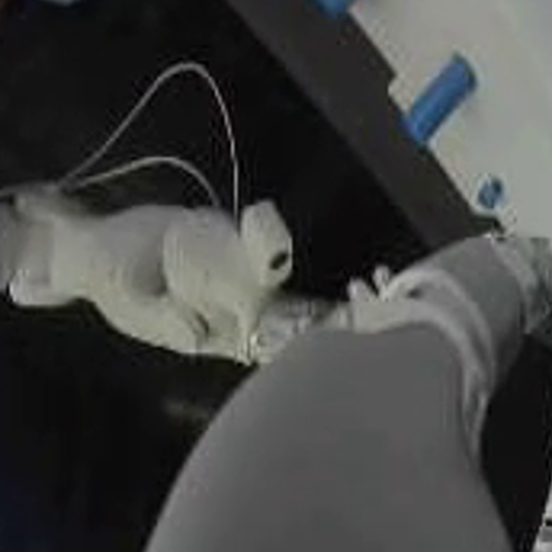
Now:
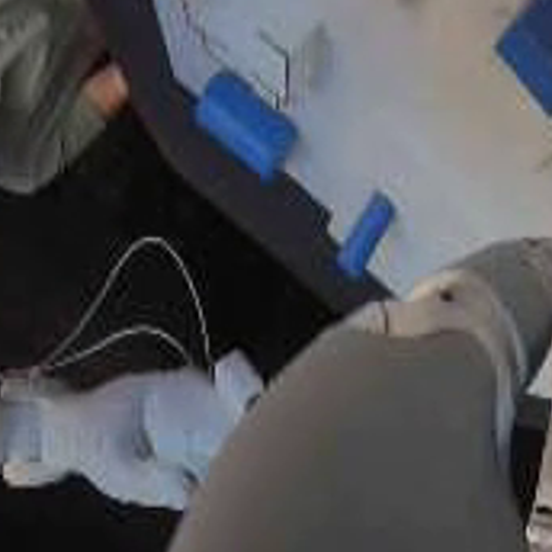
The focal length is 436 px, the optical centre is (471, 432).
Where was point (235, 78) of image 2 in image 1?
out of view
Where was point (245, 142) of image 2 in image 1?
out of view
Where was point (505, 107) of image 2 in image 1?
out of view
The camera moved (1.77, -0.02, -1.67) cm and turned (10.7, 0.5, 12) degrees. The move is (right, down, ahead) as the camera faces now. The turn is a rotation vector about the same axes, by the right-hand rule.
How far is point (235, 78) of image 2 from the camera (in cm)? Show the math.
In image 1: out of view, so can't triangulate
Estimated depth ≈ 20.5 cm
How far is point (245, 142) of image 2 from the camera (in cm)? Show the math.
In image 1: out of view, so can't triangulate
Estimated depth ≈ 21.9 cm
